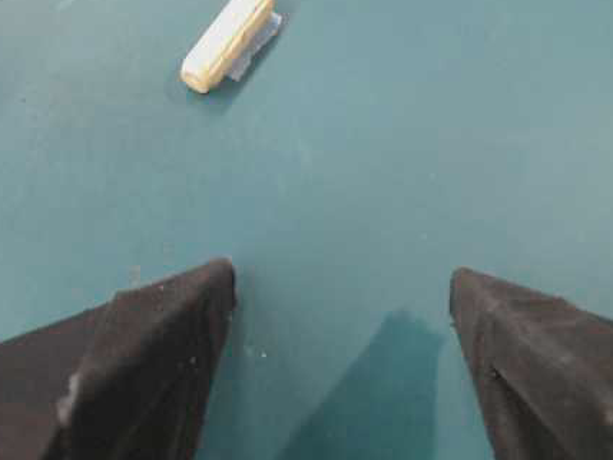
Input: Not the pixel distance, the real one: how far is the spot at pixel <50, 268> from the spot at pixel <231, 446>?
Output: 0.051 m.
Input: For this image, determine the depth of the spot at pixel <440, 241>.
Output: 0.203 m.
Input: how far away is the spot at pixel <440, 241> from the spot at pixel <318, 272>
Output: 0.028 m.
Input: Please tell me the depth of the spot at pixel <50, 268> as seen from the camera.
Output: 0.190 m.
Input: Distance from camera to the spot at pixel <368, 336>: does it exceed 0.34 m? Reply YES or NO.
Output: NO.
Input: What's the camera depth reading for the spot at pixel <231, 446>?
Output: 0.184 m.
